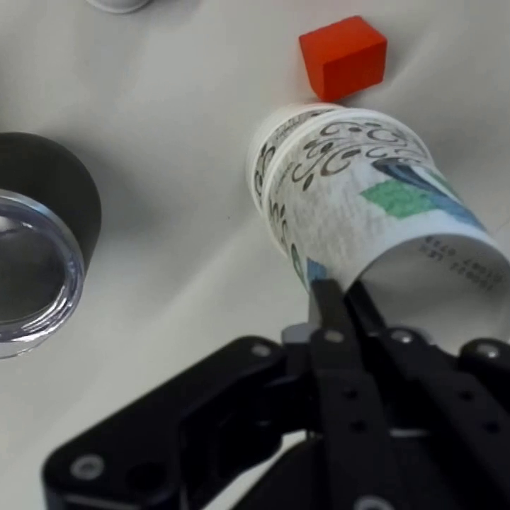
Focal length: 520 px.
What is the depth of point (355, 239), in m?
0.172
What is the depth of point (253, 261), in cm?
39.1
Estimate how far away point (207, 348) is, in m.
0.422
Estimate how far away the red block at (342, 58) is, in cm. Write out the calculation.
Actual size ≈ 4.9 cm
Edges: (306, 71), (386, 43)
Apparent size = sqrt((386 - 306)^2 + (71 - 43)^2) = 85 px
Depth = focal length * actual size / apparent size = 520 * 4.9 / 85 = 30.0 cm
